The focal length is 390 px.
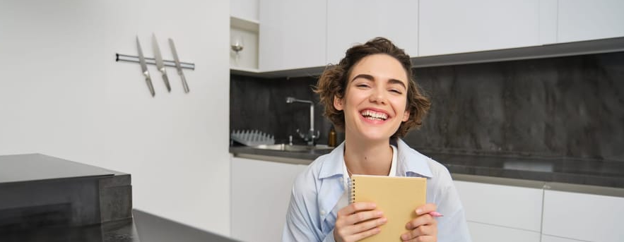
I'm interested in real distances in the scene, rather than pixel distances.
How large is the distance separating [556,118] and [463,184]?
27.2 inches

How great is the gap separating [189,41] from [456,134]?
5.20ft

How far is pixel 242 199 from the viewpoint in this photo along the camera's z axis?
7.82ft

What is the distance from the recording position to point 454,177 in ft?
5.41

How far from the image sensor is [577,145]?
1.85 m

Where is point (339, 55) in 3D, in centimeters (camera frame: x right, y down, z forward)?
(16, -37, 221)

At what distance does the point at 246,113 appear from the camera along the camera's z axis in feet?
9.44

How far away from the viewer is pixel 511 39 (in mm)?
1673

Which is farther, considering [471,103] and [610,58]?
[471,103]

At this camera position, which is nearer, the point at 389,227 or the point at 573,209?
the point at 389,227

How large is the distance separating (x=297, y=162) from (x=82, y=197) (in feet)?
4.86

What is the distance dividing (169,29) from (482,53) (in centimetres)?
160

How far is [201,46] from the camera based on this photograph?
7.42 feet

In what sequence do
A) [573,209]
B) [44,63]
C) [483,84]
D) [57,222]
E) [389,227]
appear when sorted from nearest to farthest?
[57,222]
[389,227]
[573,209]
[44,63]
[483,84]

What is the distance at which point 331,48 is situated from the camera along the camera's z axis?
2.24 metres

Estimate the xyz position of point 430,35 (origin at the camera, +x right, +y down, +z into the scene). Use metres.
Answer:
(0.57, -0.41, 1.89)

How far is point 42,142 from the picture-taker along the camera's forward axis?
1.69 m

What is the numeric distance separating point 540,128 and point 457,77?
19.1 inches

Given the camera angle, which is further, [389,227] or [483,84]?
[483,84]

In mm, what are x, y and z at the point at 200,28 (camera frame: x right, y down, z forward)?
(-642, -533, 2247)

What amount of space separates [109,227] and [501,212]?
4.46 feet

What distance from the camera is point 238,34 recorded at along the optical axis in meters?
2.76

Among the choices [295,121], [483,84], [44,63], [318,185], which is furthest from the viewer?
[295,121]
